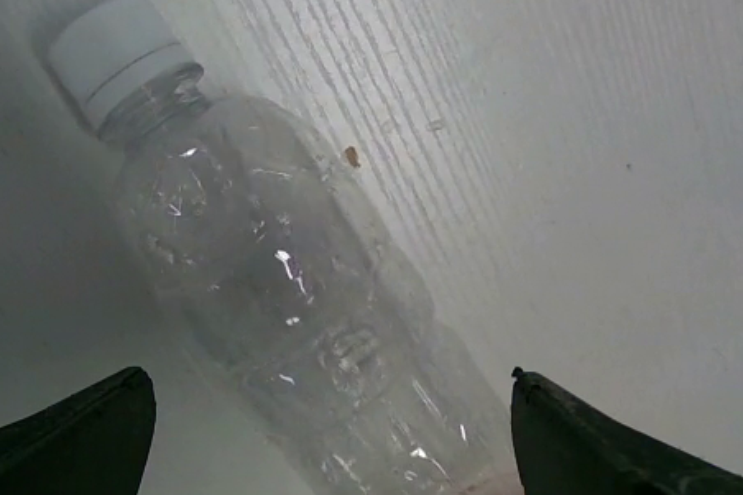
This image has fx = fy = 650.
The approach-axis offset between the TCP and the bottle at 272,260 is 6 centimetres.
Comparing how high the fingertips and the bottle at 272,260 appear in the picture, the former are lower.
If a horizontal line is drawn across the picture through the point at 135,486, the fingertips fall above it.
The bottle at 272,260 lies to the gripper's left.
